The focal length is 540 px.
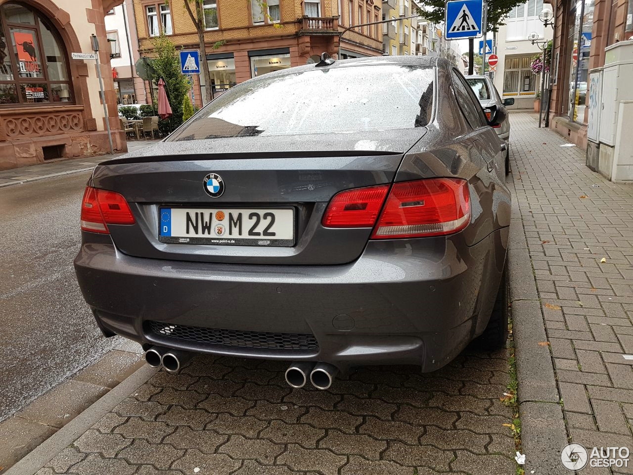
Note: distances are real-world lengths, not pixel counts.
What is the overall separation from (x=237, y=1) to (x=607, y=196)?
3283 cm

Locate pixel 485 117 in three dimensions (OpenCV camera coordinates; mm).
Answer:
(1307, -932, 4203)

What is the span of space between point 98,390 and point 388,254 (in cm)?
188

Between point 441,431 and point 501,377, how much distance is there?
22.9 inches

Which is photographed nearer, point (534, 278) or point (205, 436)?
point (205, 436)

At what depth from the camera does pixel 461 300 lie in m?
2.08

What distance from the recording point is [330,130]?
2.47 meters

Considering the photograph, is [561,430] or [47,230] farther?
[47,230]

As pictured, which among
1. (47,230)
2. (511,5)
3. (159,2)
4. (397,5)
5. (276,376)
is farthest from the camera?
(397,5)

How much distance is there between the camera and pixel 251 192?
2072 millimetres

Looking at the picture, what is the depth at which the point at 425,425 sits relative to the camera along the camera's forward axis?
94.0 inches

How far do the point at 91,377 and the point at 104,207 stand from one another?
1.19 meters

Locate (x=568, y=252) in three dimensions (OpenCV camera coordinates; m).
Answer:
(2.17, 0.13, 4.67)

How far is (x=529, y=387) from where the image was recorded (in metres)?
2.51

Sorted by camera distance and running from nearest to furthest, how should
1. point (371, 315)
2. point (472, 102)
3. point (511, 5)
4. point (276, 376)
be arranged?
point (371, 315), point (276, 376), point (472, 102), point (511, 5)

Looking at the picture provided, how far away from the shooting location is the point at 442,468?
82.5 inches

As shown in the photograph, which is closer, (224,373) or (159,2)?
(224,373)

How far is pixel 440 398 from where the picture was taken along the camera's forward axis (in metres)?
2.59

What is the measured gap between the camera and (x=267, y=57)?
3547 cm

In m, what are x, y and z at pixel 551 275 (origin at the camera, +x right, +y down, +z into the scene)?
(1.77, 0.29, 4.09)

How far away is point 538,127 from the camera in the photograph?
20109 mm

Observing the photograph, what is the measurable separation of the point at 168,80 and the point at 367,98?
21.2m

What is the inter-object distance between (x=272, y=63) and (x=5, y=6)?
2288 centimetres
